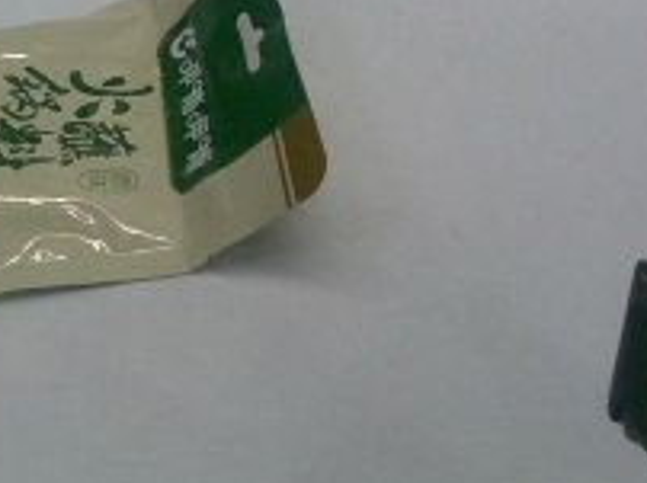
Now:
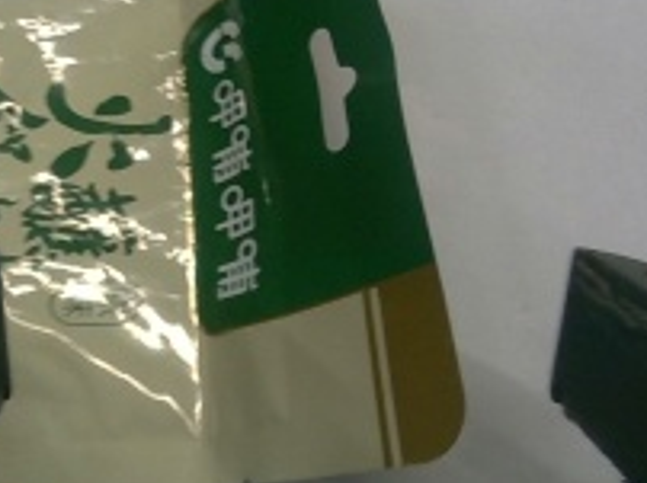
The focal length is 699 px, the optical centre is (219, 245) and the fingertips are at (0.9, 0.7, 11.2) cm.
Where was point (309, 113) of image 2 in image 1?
[237, 58]
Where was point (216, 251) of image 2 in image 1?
[183, 149]
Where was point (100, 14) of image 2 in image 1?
[103, 33]
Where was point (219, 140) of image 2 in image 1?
[184, 92]
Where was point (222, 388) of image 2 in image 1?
[191, 217]
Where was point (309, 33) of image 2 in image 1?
[235, 17]
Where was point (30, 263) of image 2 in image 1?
[63, 162]
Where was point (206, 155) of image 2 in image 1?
[175, 100]
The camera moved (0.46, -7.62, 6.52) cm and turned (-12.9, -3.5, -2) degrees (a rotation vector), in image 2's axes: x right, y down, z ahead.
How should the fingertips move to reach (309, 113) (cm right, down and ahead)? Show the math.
In image 1: (237, 58)
Lens distortion: small
With the camera's turn undone = (237, 58) rotated by (12.9, 3.5, 2) degrees = (294, -124)
Disparity in y = -124 - 113 = -237 px
Pixels from centre = -124 - 245 = -369 px
Depth = (focal length · move down - pixels from centre · move ahead) / disparity = (699 · (-7.62) - (-369) · 6.52) / (-237) = (-5326.38 - (-2405.88)) / (-237) = -2920.5 / (-237) = 12.3 cm
Right of the camera = (x - centre x) · depth / focal length = (309 - 219) · 12.3 / 699 = 1.6 cm
Down from the camera = (y - centre y) · depth / focal length = (113 - 245) · 12.3 / 699 = -2.3 cm
Offset = (right, down, depth) - fingertips = (1.6, -2.3, 12.3) - (0.9, 0.7, 11.2) = (0.7, -3.0, 1.1) cm
Would closing now pinch that exact spot? no
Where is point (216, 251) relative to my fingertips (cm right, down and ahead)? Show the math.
In image 1: (183, 149)
Lens distortion: small
With the camera's turn undone = (183, 149) rotated by (12.9, 3.5, 2) degrees = (231, -20)
Disparity in y = -20 - 251 = -271 px
Pixels from centre = -20 - 245 = -265 px
Depth = (focal length · move down - pixels from centre · move ahead) / disparity = (699 · (-7.62) - (-265) · 6.52) / (-271) = (-5326.38 - (-1727.8)) / (-271) = -3598.58 / (-271) = 13.3 cm
Right of the camera = (x - centre x) · depth / focal length = (216 - 219) · 13.3 / 699 = -0.1 cm
Down from the camera = (y - centre y) · depth / focal length = (251 - 245) · 13.3 / 699 = 0.1 cm
Offset = (right, down, depth) - fingertips = (-0.1, 0.1, 13.3) - (0.9, 0.7, 11.2) = (-1.0, -0.6, 2.1) cm
Would closing now pinch that exact spot? no
